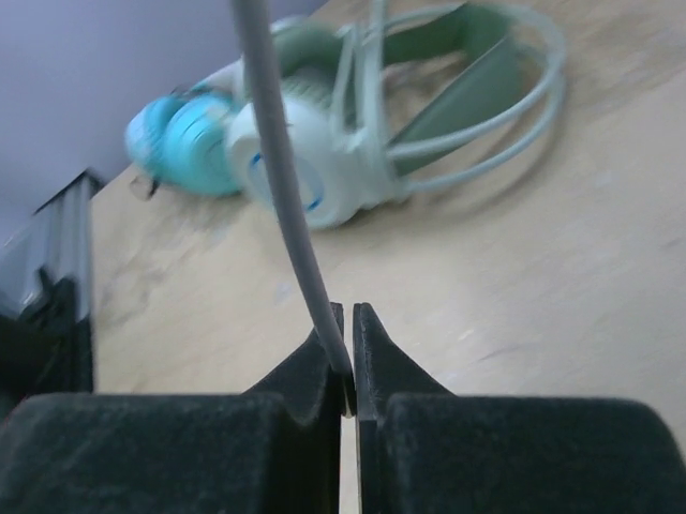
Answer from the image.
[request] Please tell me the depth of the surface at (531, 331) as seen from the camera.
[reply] about 23.1 centimeters
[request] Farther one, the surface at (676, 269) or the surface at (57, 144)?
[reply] the surface at (57, 144)
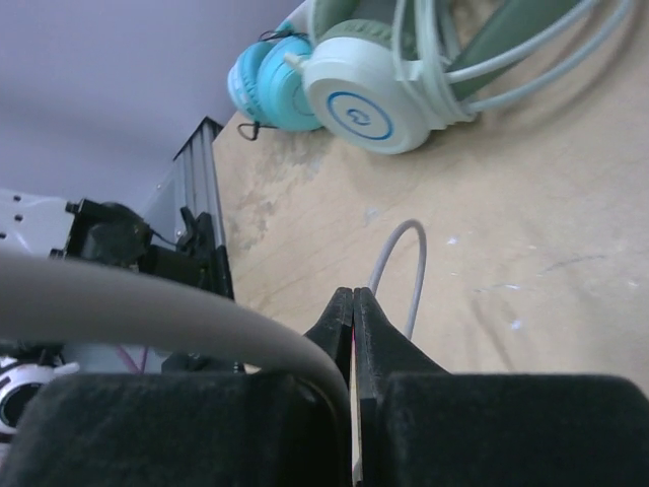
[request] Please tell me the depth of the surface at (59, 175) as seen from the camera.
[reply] about 70.1 centimeters
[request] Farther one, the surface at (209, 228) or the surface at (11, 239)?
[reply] the surface at (209, 228)
